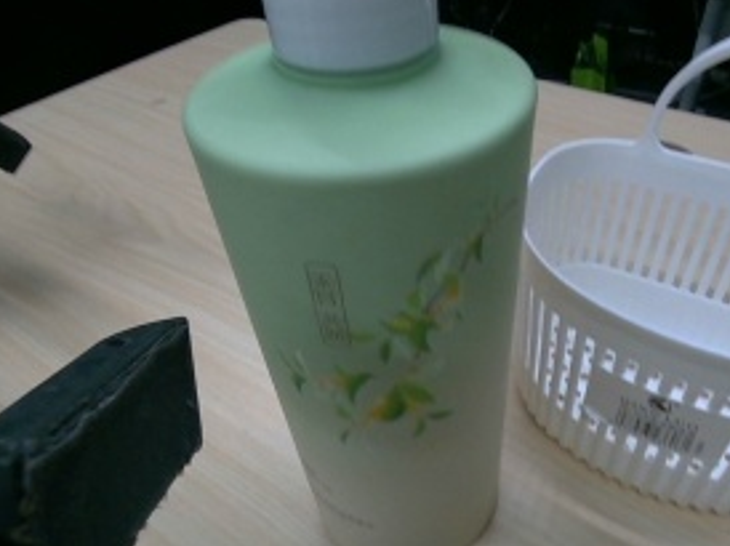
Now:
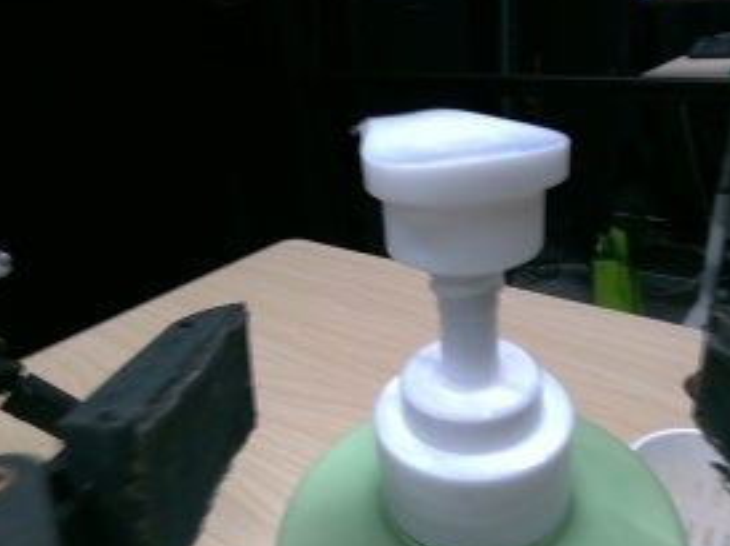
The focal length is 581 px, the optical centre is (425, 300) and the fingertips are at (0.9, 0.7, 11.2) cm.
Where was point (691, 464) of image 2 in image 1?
[611, 176]
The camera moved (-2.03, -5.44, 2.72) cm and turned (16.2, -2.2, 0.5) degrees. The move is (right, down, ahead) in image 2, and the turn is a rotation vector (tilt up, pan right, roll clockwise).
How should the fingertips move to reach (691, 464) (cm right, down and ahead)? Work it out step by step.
Match in image 1: (611, 176)
Lens distortion: small
Without the rotation = (611, 176) rotated by (-16.2, 2.2, -0.5) degrees = (632, 340)
Disparity in y = 340 - 464 = -124 px
Pixels from centre = 340 - 300 = 40 px
Depth = (focal length * move down - pixels from centre * move ahead) / disparity = (581 * (-5.44) - 40 * 2.72) / (-124) = (-3160.64 - 108.8) / (-124) = -3269.44 / (-124) = 26.4 cm
Right of the camera = (x - centre x) * depth / focal length = (691 - 425) * 26.4 / 581 = 12.1 cm
Down from the camera = (y - centre y) * depth / focal length = (464 - 300) * 26.4 / 581 = 7.5 cm
Offset = (right, down, depth) - fingertips = (12.1, 7.5, 26.4) - (0.9, 0.7, 11.2) = (11.2, 6.8, 15.2) cm
If I closed now, would that point be between the fingertips? no
